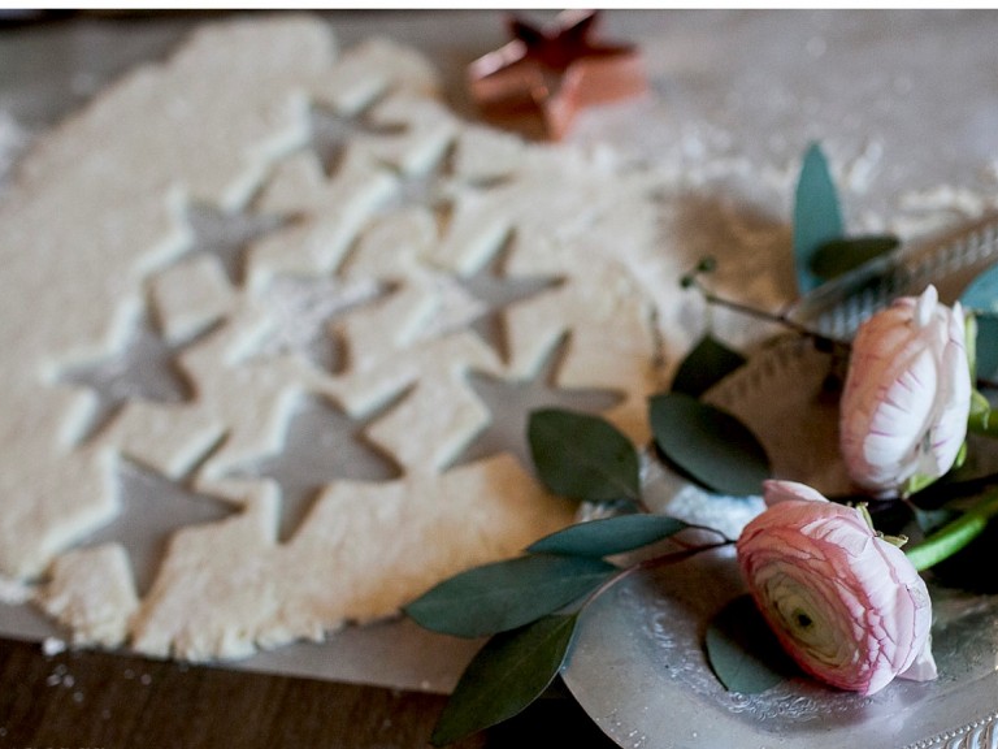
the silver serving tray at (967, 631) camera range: 41.0 cm
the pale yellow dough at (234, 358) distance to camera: 54.0 cm
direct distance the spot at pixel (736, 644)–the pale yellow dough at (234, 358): 21.4 cm
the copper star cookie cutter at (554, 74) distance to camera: 59.4 cm
